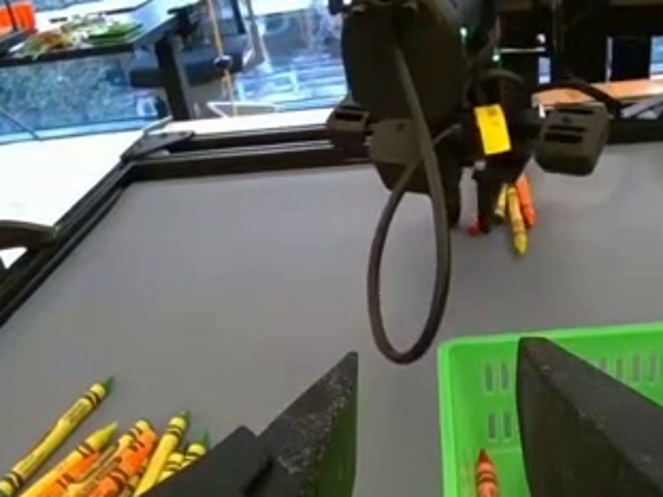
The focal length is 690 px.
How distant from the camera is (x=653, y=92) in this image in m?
0.63

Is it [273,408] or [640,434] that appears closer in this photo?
[640,434]

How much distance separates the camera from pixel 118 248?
55.9cm

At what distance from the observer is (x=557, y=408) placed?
0.271ft

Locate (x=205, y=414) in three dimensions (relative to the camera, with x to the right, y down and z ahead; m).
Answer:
(-0.067, 0.089, 0.370)

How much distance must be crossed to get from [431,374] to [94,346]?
0.708 feet

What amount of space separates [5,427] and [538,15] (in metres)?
0.47

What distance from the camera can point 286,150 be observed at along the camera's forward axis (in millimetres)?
649

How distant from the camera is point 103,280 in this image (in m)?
0.52

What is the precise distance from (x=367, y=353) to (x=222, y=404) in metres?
0.09

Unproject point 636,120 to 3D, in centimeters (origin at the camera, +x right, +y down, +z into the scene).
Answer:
(26.1, -10.9, 58.0)

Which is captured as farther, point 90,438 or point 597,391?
point 90,438

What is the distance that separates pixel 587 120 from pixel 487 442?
0.710 ft

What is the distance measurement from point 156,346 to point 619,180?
366 millimetres

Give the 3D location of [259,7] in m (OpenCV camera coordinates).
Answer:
(-0.345, -1.152, 3.321)

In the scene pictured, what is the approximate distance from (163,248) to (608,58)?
2.147 feet

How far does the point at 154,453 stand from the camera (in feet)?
1.12

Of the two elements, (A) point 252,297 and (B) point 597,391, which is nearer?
(B) point 597,391

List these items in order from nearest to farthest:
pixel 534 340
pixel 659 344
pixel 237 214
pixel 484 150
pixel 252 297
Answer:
1. pixel 534 340
2. pixel 659 344
3. pixel 484 150
4. pixel 252 297
5. pixel 237 214

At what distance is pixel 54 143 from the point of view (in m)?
3.60

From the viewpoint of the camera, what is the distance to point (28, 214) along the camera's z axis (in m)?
2.88

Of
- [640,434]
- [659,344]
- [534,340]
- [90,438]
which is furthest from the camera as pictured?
[90,438]

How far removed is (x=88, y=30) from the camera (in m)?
2.02
